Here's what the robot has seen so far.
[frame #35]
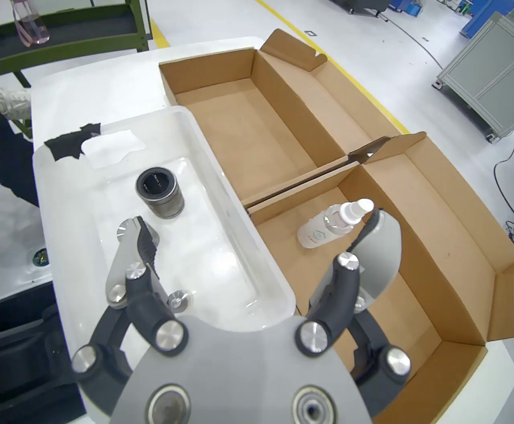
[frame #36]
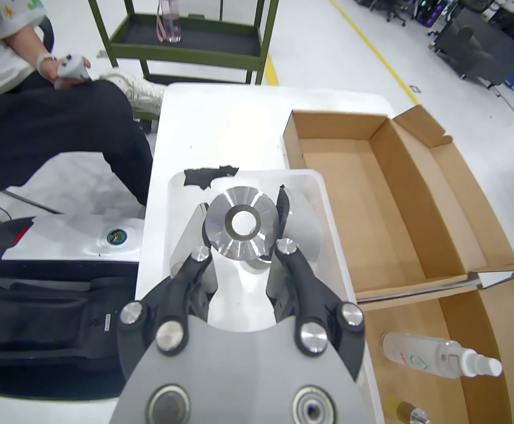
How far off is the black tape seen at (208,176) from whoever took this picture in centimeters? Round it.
24 centimeters
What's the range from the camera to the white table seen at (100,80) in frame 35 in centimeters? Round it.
40 centimeters
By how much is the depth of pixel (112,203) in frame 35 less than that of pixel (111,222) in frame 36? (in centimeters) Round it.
23 centimeters
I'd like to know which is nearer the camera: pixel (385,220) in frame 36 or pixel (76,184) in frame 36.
pixel (385,220) in frame 36
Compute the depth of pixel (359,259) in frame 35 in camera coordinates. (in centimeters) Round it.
8 centimeters
